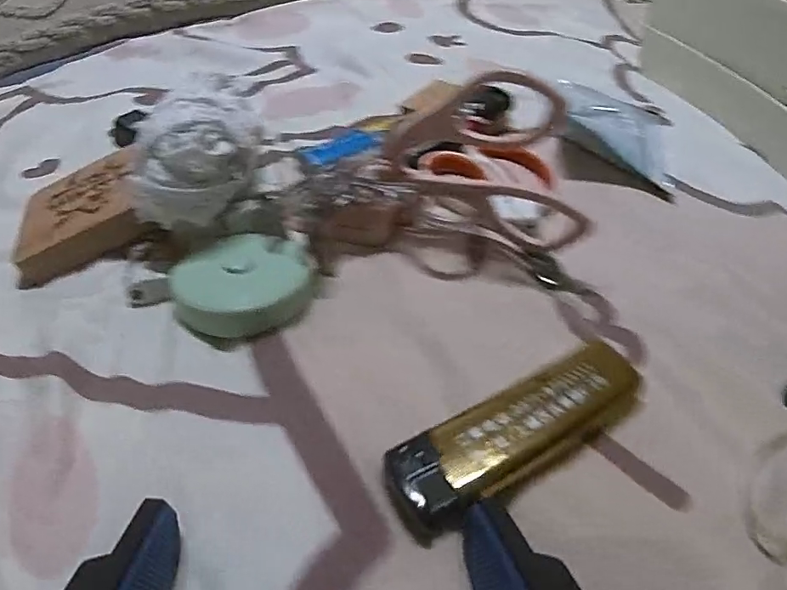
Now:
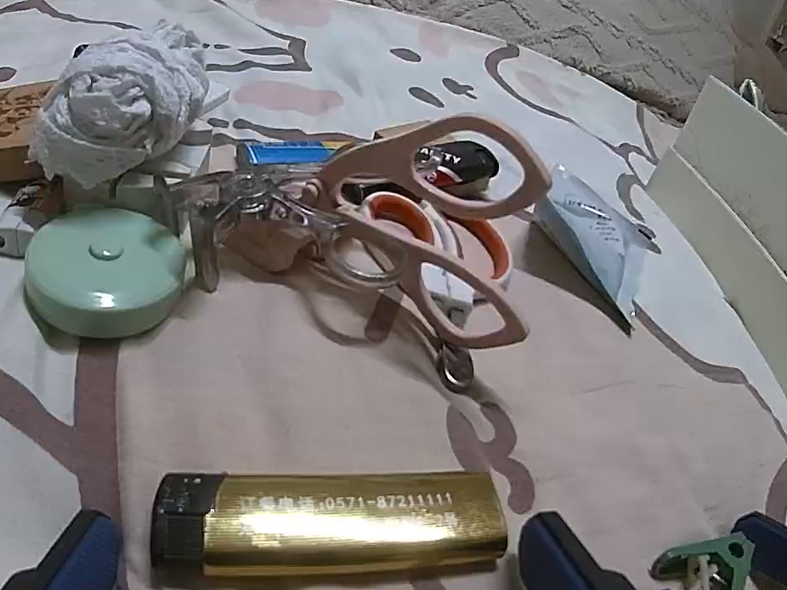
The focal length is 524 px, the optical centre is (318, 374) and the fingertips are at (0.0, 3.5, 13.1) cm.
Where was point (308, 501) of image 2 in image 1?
[503, 416]
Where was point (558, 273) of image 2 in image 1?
[595, 170]
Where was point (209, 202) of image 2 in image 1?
[311, 204]
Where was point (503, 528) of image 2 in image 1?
[632, 374]
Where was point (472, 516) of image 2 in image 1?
[606, 372]
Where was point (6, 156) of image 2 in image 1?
[108, 227]
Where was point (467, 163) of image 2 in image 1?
[490, 106]
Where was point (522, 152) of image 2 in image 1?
[536, 84]
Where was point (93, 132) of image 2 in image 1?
[194, 179]
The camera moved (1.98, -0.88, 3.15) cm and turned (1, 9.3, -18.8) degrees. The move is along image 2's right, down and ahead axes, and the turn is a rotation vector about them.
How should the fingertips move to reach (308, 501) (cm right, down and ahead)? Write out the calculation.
Same point in image 1: (503, 416)
Lens distortion: too large to triangulate
Depth by eye: about 10.8 cm
Right of the camera = (x - centre x) * depth / focal length = (308 - 318) * 10.8 / 524 = -0.2 cm
Down from the camera = (y - centre y) * depth / focal length = (501 - 374) * 10.8 / 524 = 2.6 cm
Offset = (right, down, depth) - fingertips = (-0.2, 2.6, 10.8) - (0.0, 3.5, 13.1) = (-0.2, -0.9, -2.3) cm
Would closing now pinch that exact spot? maybe
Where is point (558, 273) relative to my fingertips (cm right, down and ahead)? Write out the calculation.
Same point in image 1: (595, 170)
Lens distortion: too large to triangulate
Depth by eye: about 20.5 cm
Right of the camera: about 10.3 cm
Down from the camera: about -4.4 cm
Offset = (right, down, depth) - fingertips = (10.3, -4.4, 20.5) - (0.0, 3.5, 13.1) = (10.3, -7.9, 7.4) cm
Would closing now pinch that exact spot? no
